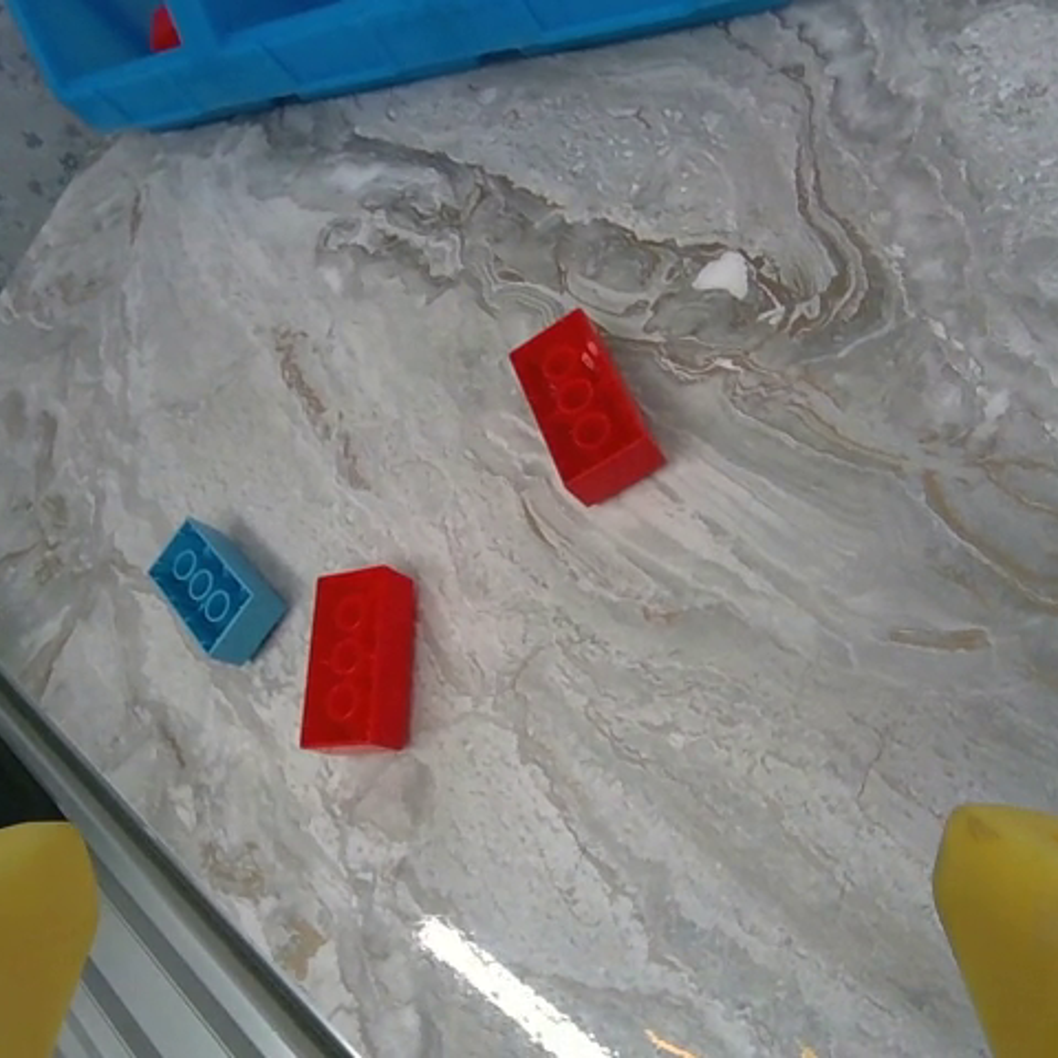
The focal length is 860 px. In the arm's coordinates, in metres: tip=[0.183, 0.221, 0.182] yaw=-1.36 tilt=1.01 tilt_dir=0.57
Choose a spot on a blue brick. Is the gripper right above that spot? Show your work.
Blue brick: at (210, 585)
Going straight down, the gripper lands at: (829, 912)
Error right in the picture ≈ -0.218 m
Error up in the picture ≈ 0.132 m
Picture right, in the arm's axes = (cos(yaw), sin(yaw)) = (cos(-1.36), sin(-1.36)) = (0.209, -0.978)
Picture up, in the arm's axes = (-sin(yaw), cos(yaw)) = (0.978, 0.209)
Move = error right × picture right + error up × picture up = -0.218 × (0.209, -0.978) + 0.132 × (0.978, 0.209) = (0.084, 0.241) m
Goal = tip + move = (0.183, 0.221) + (0.084, 0.241) = (0.267, 0.462) m
Distance to move = √(0.084² + 0.241²) = 0.255 m
Lined up (within 0.02 m)? 0.255 ≥ 0.02, so no
